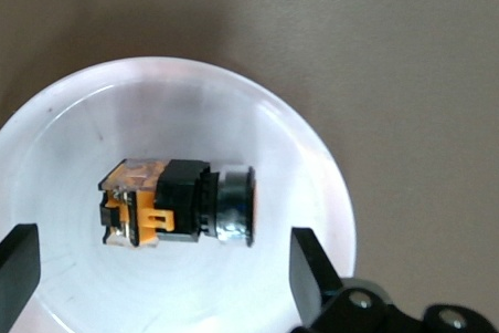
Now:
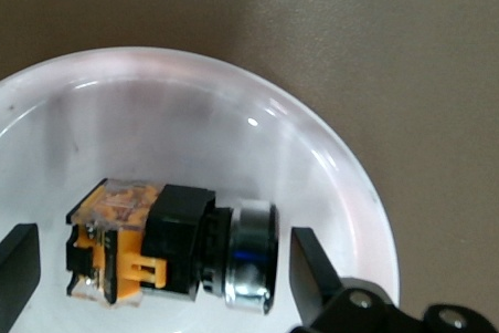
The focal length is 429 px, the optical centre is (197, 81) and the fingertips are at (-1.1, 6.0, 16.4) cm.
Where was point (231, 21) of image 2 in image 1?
[212, 30]
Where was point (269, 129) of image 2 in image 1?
[248, 112]
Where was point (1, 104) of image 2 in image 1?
[43, 108]
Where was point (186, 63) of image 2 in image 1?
[179, 67]
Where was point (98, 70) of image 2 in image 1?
[113, 76]
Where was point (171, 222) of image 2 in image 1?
[176, 184]
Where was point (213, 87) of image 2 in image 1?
[201, 83]
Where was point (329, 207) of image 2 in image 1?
[297, 169]
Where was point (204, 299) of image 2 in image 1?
[204, 239]
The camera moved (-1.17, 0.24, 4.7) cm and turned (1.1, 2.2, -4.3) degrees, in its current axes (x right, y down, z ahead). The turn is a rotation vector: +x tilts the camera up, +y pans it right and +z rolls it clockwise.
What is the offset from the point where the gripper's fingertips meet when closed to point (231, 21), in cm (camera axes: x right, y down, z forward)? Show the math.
Match in image 1: (212, 30)
Lens distortion: small
Corrected for the turn = (212, 30) rotated by (-1.1, -2.2, 4.3) degrees = (199, 39)
Parallax in x = 199 - 231 = -32 px
Pixels from centre = 199 - 197 = 2 px
Depth = (focal length * move right - pixels from centre * move ahead) / parallax = (429 * (-1.17) - 2 * 4.7) / (-32) = (-501.93 - 9.4) / (-32) = -511.33 / (-32) = 16.0 cm
Right of the camera = (x - centre x) * depth / focal length = (231 - 197) * 16.0 / 429 = 1.3 cm
Down from the camera = (y - centre y) * depth / focal length = (21 - 81) * 16.0 / 429 = -2.2 cm
From the fingertips = (right, down, depth) - fingertips = (1.3, -2.2, 16.0) - (-1.1, 6.0, 16.4) = (2.4, -8.2, -0.4) cm
Would the fingertips close on that exact spot? no
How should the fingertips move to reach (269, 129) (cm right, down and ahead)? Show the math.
Match in image 1: (248, 112)
Lens distortion: small
Corrected for the turn = (248, 112) rotated by (-1.1, -2.2, 4.3) degrees = (229, 123)
Parallax in x = 229 - 269 = -40 px
Pixels from centre = 229 - 197 = 32 px
Depth = (focal length * move right - pixels from centre * move ahead) / parallax = (429 * (-1.17) - 32 * 4.7) / (-40) = (-501.93 - 150.4) / (-40) = -652.33 / (-40) = 16.3 cm
Right of the camera = (x - centre x) * depth / focal length = (269 - 197) * 16.3 / 429 = 2.7 cm
Down from the camera = (y - centre y) * depth / focal length = (129 - 81) * 16.3 / 429 = 1.8 cm
From the fingertips = (right, down, depth) - fingertips = (2.7, 1.8, 16.3) - (-1.1, 6.0, 16.4) = (3.8, -4.2, -0.1) cm
Would the fingertips close on that exact spot? no
